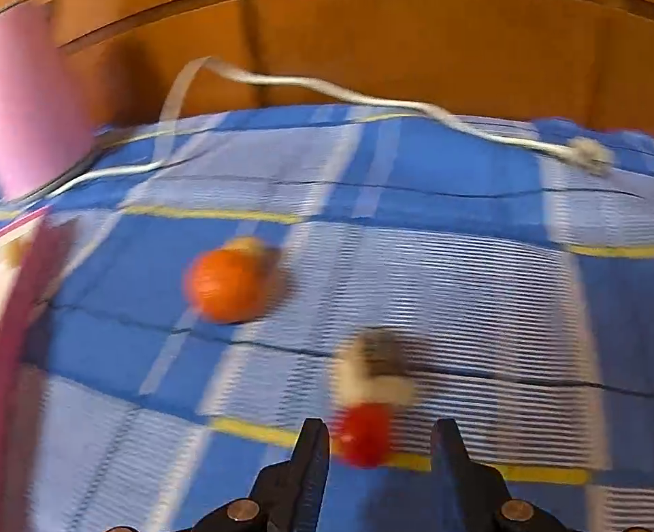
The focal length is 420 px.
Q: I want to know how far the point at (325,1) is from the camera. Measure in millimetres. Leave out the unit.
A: 396
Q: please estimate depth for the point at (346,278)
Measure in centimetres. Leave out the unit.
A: 24.0
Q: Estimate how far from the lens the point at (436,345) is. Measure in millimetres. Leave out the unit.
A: 195
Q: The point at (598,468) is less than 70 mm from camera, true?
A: no
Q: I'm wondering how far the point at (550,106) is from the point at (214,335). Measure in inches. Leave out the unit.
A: 16.3
